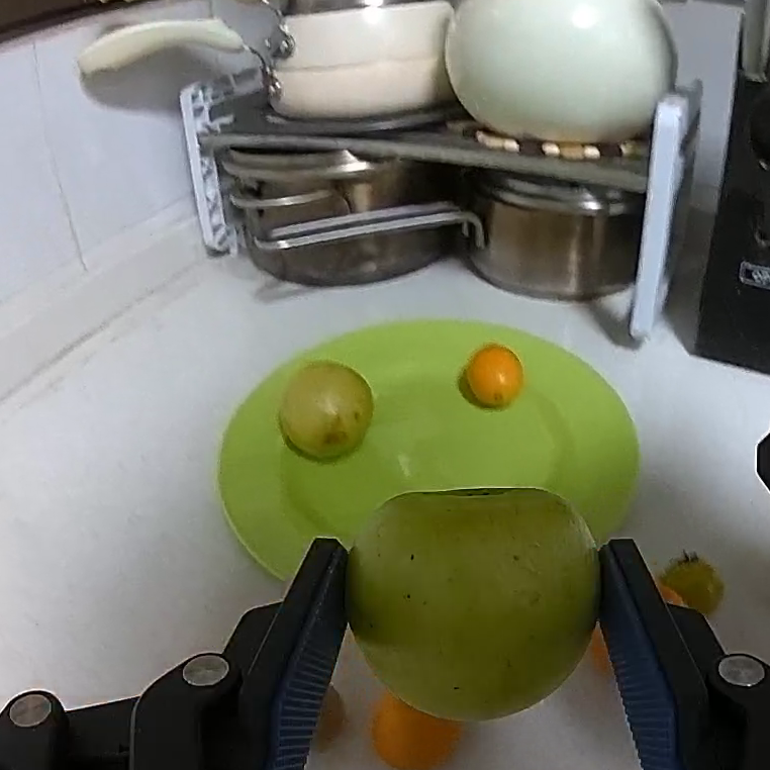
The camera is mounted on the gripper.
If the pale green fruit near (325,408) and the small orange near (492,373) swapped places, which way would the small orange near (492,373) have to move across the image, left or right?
left
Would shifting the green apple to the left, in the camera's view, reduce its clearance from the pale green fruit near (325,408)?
yes
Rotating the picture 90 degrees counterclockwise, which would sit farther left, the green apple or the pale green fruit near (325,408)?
the pale green fruit
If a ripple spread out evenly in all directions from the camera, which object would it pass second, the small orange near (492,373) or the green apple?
the small orange
